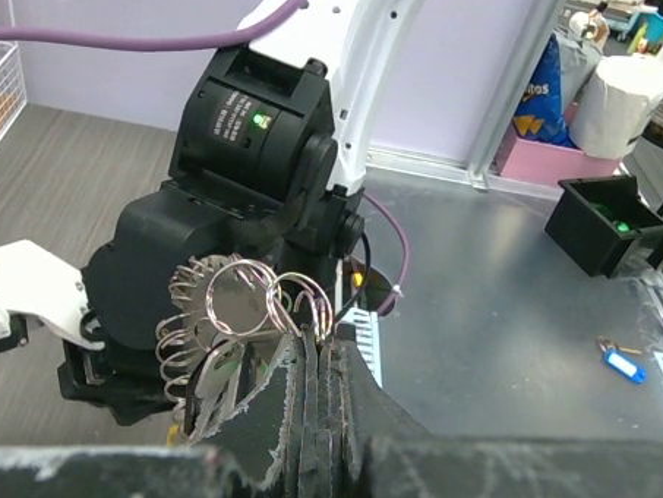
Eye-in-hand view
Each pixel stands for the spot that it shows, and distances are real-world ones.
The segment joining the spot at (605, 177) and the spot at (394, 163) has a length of 29 centimeters.
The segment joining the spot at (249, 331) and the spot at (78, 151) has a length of 65 centimeters.
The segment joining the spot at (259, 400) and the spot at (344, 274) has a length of 56 centimeters.
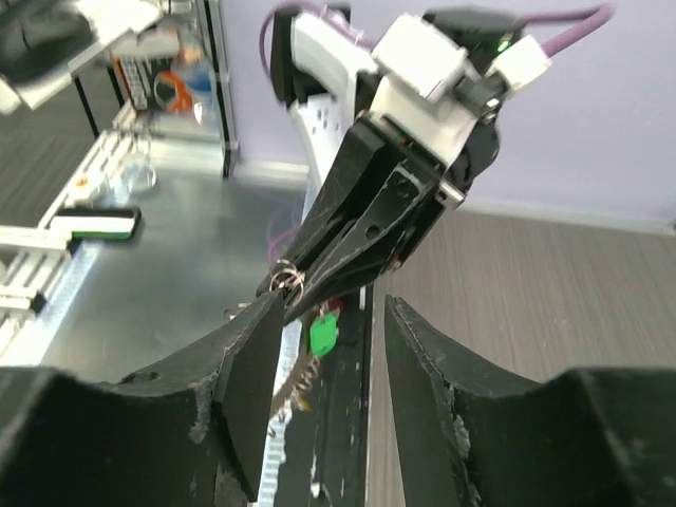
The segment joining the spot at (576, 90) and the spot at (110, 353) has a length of 87 centimeters.
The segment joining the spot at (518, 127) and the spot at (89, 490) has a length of 87 centimeters.
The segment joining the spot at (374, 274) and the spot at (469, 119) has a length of 12 centimeters.
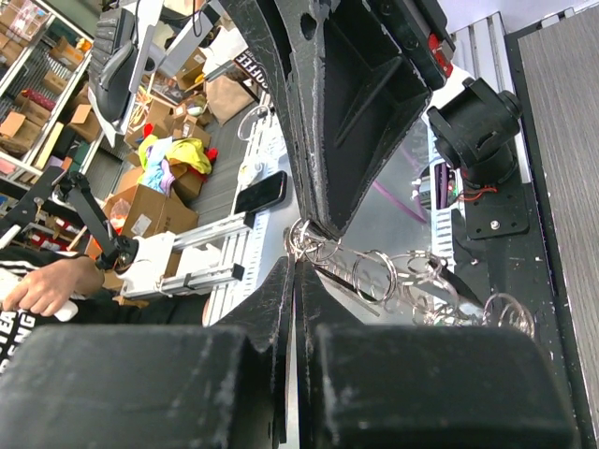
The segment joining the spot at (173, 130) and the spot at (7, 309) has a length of 253 centimeters.
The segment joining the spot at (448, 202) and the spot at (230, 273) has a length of 41 centimeters.
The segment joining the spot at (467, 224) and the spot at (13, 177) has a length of 342 centimeters.
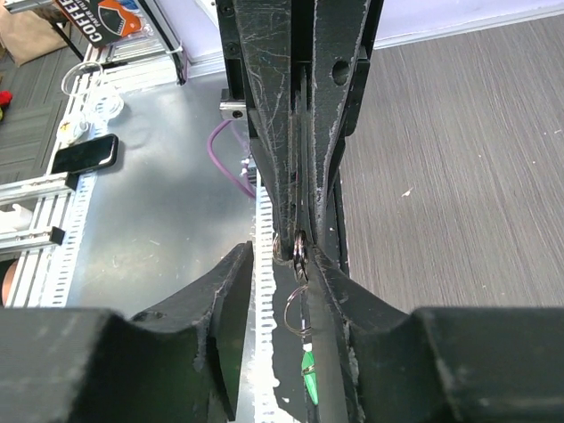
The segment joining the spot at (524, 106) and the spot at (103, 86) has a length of 85 centimeters.
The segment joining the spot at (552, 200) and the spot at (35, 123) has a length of 250 centimeters.
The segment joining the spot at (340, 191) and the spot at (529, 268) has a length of 28 centimeters.
